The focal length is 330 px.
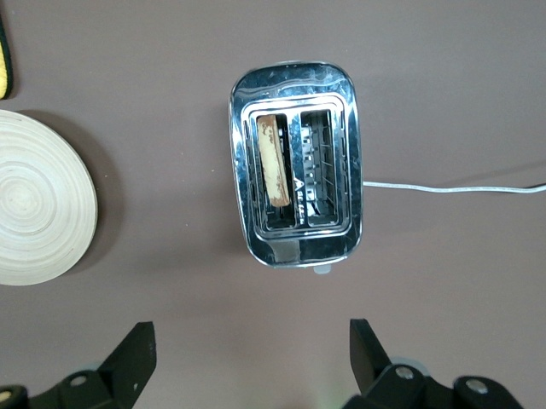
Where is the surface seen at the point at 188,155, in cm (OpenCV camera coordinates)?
(-15.0, -8.8, 57.5)

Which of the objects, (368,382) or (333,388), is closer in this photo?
(368,382)

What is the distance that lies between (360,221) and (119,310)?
498 mm

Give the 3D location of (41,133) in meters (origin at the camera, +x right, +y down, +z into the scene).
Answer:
(-0.386, -0.120, 0.540)

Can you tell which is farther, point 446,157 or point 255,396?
point 255,396

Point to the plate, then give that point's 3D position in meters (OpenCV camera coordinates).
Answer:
(39, 210), at (-0.420, 0.008, 0.583)

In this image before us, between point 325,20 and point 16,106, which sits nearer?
point 325,20

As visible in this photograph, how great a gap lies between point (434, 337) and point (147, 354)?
2.124 ft

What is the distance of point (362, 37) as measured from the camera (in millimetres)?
532

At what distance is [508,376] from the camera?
654 mm

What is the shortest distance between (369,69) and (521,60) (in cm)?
24.8

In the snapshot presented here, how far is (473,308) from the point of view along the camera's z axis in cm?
62.6

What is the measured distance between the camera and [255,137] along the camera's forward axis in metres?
0.394

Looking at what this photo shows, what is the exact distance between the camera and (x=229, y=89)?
0.551m

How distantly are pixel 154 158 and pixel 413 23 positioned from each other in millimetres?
485

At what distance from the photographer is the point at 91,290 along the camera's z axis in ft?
2.062

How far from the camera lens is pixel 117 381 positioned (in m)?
0.115

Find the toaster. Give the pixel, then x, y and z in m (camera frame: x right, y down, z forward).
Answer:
(295,183), at (0.025, -0.027, 0.400)

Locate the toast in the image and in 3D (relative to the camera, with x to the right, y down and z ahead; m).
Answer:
(275, 167), at (0.000, -0.041, 0.350)

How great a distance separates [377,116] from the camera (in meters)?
0.556
